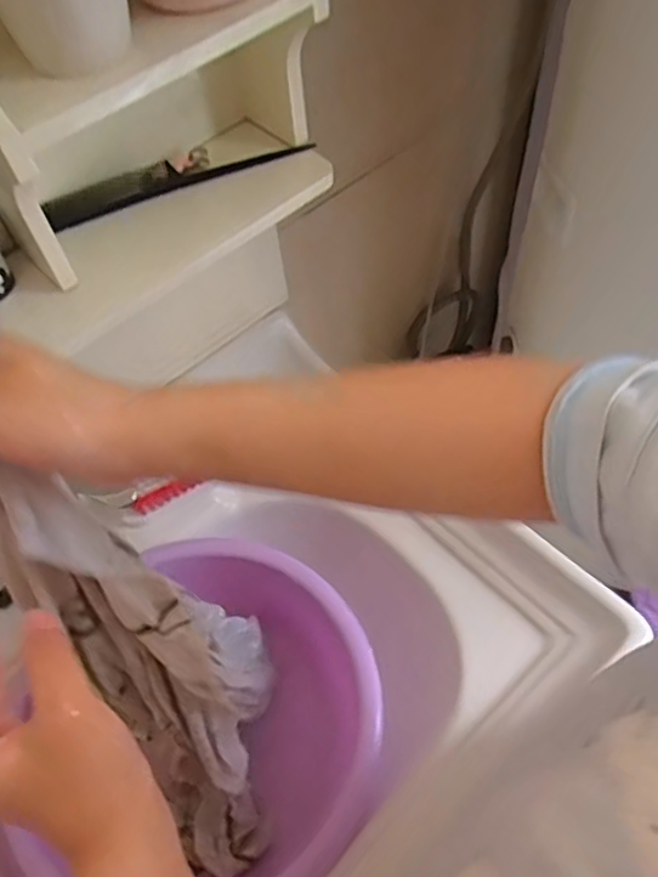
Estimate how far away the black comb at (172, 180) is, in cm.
51.6
